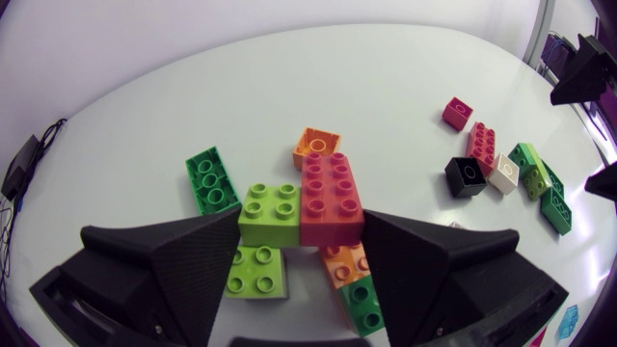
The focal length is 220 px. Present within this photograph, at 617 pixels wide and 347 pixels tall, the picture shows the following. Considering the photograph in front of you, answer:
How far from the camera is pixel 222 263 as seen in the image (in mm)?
89

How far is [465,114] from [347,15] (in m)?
0.38

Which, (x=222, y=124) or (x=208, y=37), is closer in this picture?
(x=222, y=124)

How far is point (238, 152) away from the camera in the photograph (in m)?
0.21

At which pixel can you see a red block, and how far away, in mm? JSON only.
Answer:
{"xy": [332, 197], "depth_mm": 125}

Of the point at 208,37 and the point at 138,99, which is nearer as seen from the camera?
the point at 138,99

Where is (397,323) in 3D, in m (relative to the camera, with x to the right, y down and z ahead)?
(0.039, 0.065, 0.061)

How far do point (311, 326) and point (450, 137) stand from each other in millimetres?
229

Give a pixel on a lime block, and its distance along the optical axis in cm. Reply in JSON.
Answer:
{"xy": [268, 214], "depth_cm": 11.8}

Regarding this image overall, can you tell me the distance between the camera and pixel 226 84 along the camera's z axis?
0.29m

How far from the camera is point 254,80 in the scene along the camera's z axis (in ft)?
0.94

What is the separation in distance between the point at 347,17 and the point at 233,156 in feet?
1.46

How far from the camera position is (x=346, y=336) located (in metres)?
0.10

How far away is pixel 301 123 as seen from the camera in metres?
0.23

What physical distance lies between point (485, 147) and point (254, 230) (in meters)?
0.23

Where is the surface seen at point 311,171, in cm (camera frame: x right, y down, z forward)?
(0.9, 0.9, 14.5)

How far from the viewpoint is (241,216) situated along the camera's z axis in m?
0.12

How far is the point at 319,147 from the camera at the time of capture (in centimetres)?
18.5

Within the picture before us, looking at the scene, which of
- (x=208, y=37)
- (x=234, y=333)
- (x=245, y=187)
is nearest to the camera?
(x=234, y=333)
